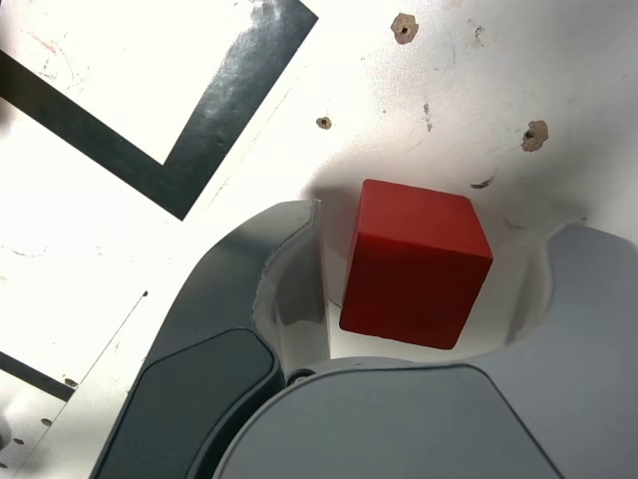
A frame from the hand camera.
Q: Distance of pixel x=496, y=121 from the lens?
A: I'd say 12.8 cm.
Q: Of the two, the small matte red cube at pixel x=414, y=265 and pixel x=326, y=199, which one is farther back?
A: Looks like pixel x=326, y=199.
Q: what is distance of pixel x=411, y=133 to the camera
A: Close to 13.4 cm.
